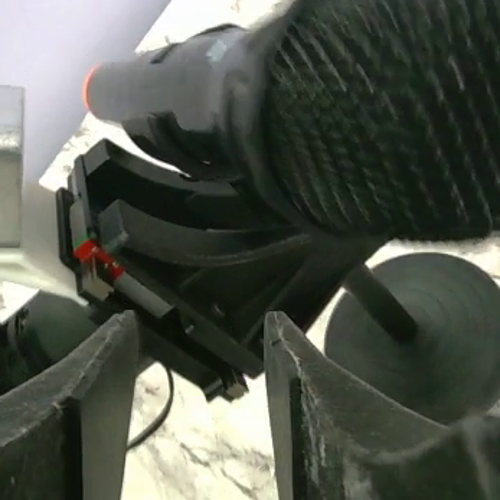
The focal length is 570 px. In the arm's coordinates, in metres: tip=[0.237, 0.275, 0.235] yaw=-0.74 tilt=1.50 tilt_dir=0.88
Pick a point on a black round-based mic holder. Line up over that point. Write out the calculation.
Black round-based mic holder: at (440, 355)
Where the gripper would land: (444, 483)
Gap right in the picture ~ 0.016 m
Gap up in the picture ~ 0.064 m
Picture right, in the arm's axes = (cos(yaw), sin(yaw)) = (cos(-0.74), sin(-0.74)) = (0.738, -0.674)
Picture up, in the arm's axes = (-sin(yaw), cos(yaw)) = (0.674, 0.738)
Move = gap right * picture right + gap up * picture up = 0.016 * (0.738, -0.674) + 0.064 * (0.674, 0.738) = (0.055, 0.036) m
Goal = tip + move = (0.237, 0.275) + (0.055, 0.036) = (0.292, 0.311) m
Distance to move = sqrt(0.055**2 + 0.036**2) = 0.066 m
Lined up before the move (within 0.02 m)? 0.066 >= 0.02, so no
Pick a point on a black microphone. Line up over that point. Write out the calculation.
Black microphone: at (408, 105)
Where the gripper would land: (444, 483)
Gap right in the picture ~ 0.069 m, after correcting for the viewing angle (in raw pixels, the point is left of the landing spot)
Gap up in the picture ~ 0.015 m
Picture right, in the arm's axes = (cos(yaw), sin(yaw)) = (cos(-0.74), sin(-0.74)) = (0.738, -0.674)
Picture up, in the arm's axes = (-sin(yaw), cos(yaw)) = (0.674, 0.738)
Move = gap right * picture right + gap up * picture up = 0.069 * (0.738, -0.674) + 0.015 * (0.674, 0.738) = (0.061, -0.035) m
Goal = tip + move = (0.237, 0.275) + (0.061, -0.035) = (0.298, 0.240) m
Distance to move = sqrt(0.061**2 + (-0.035)**2) = 0.070 m
Lined up before the move (within 0.02 m)? 0.070 >= 0.02, so no
